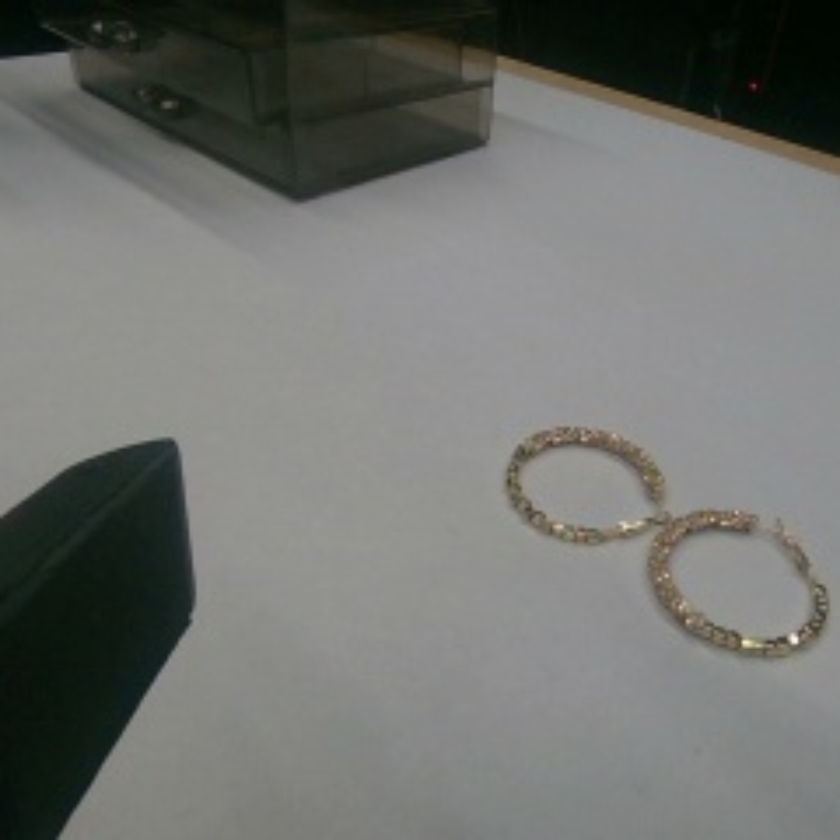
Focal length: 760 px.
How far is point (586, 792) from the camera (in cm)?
14.4
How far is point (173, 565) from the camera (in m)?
0.09
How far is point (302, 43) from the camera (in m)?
0.32
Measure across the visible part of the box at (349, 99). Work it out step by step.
Real size: about 23.2 cm
Edges: (103, 99), (491, 99)
Size in the image = 491 - 103 = 388 px
